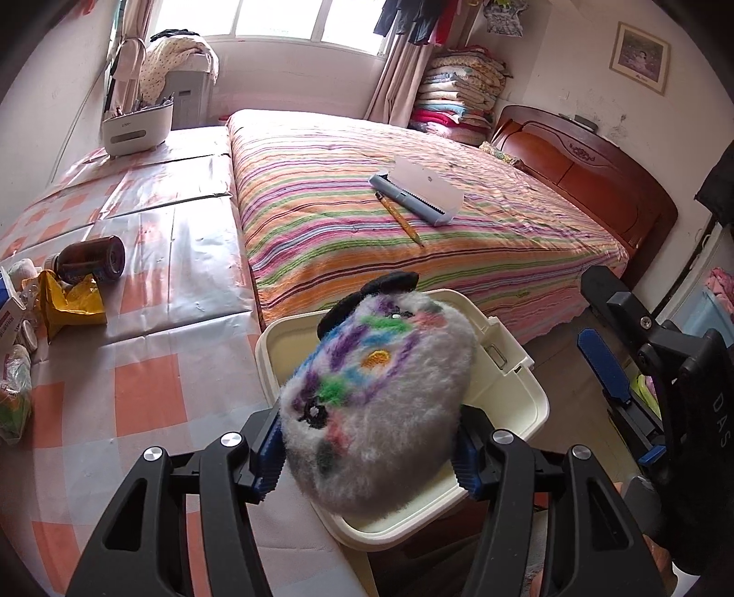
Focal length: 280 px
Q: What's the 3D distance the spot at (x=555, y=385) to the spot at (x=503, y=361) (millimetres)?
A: 952
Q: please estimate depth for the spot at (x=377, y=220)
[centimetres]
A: 37.1
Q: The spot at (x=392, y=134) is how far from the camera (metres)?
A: 1.065
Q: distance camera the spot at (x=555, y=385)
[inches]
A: 36.6
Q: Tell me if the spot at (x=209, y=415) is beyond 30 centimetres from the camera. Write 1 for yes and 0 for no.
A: 0
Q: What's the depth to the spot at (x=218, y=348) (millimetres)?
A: 184
